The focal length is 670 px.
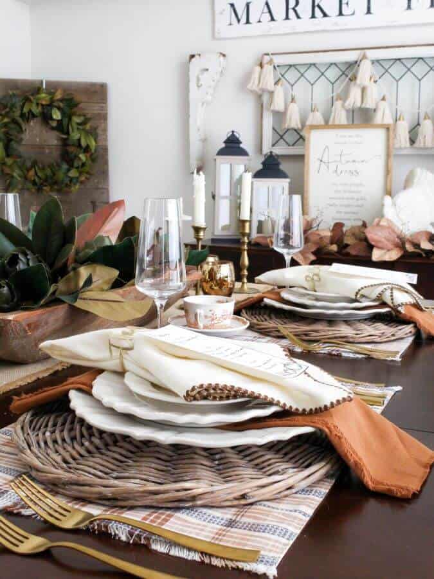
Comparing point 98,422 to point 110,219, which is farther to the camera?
point 110,219

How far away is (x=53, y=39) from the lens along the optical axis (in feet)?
12.8

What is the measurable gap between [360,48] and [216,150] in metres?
0.89

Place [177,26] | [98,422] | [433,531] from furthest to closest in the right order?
[177,26] → [98,422] → [433,531]

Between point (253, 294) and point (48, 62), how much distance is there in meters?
2.84

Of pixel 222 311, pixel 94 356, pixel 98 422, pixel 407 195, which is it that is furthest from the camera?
pixel 407 195

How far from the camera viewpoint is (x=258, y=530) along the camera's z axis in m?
0.52

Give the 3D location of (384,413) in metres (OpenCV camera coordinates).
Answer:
(0.21, 0.16, 0.83)

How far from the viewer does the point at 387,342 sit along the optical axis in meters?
1.23

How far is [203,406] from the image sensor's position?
2.16 feet

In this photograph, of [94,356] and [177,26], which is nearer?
[94,356]

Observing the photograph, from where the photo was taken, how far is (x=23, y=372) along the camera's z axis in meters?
1.00

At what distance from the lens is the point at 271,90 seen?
3305 mm

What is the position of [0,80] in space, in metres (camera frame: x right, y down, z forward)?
(-1.16, -1.12, 3.57)

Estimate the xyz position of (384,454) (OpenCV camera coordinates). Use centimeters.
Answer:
(16, 16, 65)

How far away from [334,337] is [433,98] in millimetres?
2253

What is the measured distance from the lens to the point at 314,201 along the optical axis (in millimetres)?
3133

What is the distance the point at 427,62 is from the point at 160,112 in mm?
1422

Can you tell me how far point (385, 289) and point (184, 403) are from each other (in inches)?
29.7

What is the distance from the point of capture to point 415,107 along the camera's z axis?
311cm

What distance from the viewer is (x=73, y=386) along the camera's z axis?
0.73 m

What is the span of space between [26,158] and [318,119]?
1.61 meters
